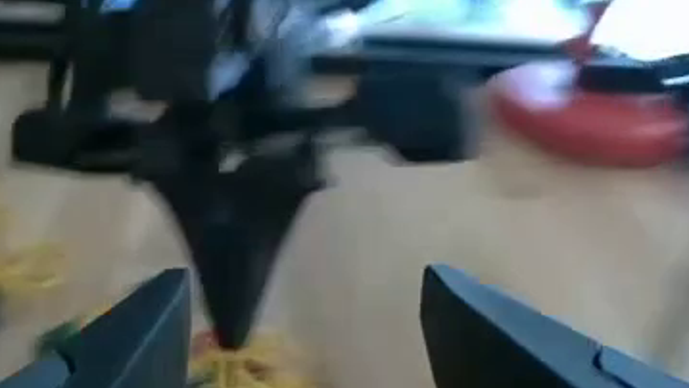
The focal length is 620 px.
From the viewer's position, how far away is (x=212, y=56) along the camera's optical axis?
0.174m

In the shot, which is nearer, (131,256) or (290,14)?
(290,14)

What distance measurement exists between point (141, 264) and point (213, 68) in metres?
0.182

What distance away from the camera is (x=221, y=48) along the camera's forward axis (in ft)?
0.575

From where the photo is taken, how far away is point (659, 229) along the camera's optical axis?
1.381ft

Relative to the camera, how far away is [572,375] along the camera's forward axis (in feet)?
0.238

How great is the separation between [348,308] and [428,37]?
0.401 m

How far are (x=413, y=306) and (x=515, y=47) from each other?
1.305 feet

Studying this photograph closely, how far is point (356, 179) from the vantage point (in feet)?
1.400

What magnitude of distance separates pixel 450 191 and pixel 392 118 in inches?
9.08

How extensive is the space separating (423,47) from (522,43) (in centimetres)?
10.5

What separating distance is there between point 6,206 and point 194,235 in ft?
0.602

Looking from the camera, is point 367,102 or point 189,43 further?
point 367,102

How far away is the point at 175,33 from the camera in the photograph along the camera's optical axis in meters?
0.173

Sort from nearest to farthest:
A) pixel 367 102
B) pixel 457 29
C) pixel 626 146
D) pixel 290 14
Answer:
pixel 367 102
pixel 290 14
pixel 626 146
pixel 457 29

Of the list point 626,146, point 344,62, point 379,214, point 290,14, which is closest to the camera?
point 290,14

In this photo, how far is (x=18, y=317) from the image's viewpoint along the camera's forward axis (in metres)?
0.279

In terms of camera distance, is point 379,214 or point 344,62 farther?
point 344,62

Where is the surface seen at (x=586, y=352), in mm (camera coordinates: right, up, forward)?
(29, -19, 79)

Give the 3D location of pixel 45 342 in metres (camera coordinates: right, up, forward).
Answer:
(-0.134, -0.067, 0.264)

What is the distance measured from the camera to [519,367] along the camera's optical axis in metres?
0.080

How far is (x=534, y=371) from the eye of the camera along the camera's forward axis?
76 millimetres

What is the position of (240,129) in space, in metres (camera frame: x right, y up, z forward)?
(-0.038, 0.024, 0.228)
